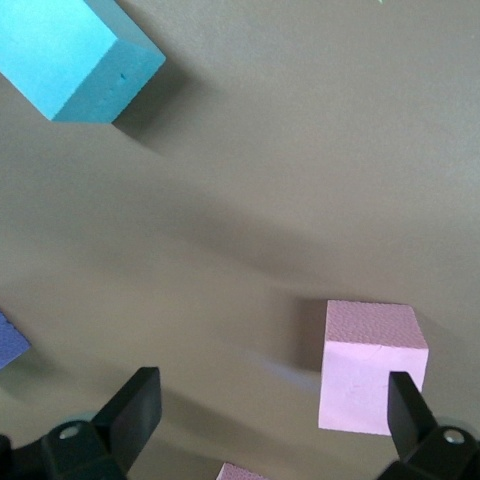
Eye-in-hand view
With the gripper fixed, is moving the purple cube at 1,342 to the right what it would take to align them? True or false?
true
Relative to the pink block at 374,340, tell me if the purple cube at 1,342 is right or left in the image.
left
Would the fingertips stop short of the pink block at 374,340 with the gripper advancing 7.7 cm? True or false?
false
